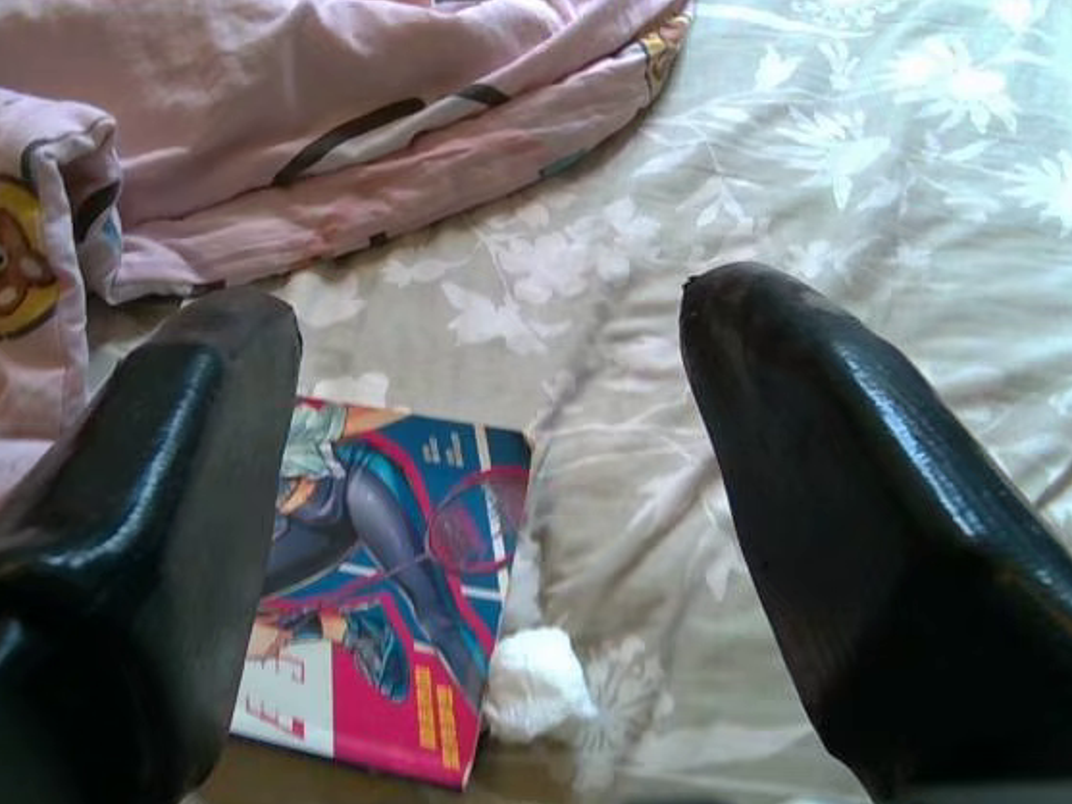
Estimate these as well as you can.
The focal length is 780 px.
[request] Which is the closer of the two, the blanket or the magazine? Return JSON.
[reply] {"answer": "magazine"}
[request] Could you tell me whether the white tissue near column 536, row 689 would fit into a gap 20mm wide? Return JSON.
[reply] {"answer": false}
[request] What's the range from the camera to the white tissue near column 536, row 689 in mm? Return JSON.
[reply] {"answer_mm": 290}
